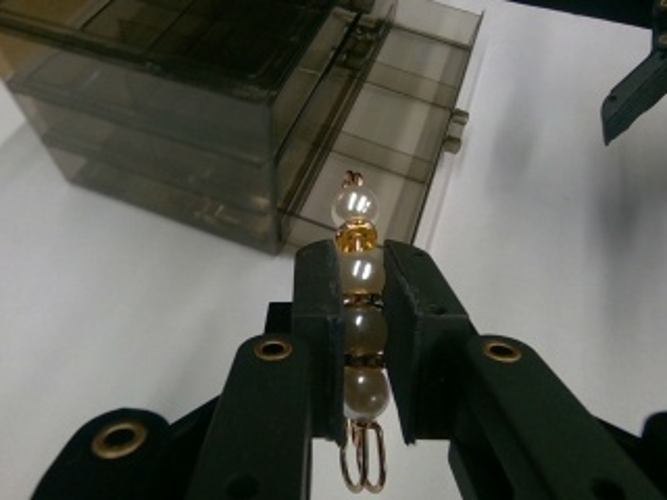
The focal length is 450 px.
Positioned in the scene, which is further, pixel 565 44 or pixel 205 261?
pixel 565 44

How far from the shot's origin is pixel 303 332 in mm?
78

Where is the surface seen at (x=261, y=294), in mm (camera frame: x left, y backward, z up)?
(37, -231, -23)

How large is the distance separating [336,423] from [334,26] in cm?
18.2

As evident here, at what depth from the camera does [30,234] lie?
0.237 m

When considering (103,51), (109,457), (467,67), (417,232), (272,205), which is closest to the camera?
(109,457)

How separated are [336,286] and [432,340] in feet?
0.071

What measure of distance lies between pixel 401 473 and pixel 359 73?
24.6 cm

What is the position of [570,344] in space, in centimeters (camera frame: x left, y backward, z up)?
(-11.9, -23.2, -4.8)

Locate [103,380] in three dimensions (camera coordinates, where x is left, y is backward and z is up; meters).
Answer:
(0.105, -0.202, -0.060)

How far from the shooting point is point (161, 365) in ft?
0.683

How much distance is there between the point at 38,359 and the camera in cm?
20.4

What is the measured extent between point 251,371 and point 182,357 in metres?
0.160

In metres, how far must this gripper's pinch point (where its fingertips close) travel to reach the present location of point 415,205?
0.163

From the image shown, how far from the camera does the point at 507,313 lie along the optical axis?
0.780 ft

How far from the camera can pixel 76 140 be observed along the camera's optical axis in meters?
0.216

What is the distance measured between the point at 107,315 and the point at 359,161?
0.546 ft

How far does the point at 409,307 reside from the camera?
81 millimetres

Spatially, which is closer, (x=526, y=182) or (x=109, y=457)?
(x=109, y=457)

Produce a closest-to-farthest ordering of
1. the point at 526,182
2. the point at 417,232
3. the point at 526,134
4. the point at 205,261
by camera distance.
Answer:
the point at 205,261, the point at 417,232, the point at 526,182, the point at 526,134

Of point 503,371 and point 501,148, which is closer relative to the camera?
point 503,371

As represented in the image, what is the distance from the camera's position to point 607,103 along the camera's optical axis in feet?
0.718

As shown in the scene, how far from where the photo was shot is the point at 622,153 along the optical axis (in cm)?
30.4

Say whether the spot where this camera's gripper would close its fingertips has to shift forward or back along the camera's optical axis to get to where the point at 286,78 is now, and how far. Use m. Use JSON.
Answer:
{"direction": "forward", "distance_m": 0.051}

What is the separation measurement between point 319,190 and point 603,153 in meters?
0.192

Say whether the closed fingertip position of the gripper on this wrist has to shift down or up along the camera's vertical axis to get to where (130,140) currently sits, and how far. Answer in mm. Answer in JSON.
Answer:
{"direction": "up", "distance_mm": 57}

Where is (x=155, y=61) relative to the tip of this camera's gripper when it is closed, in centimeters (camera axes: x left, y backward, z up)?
(7.2, -5.0, 7.7)
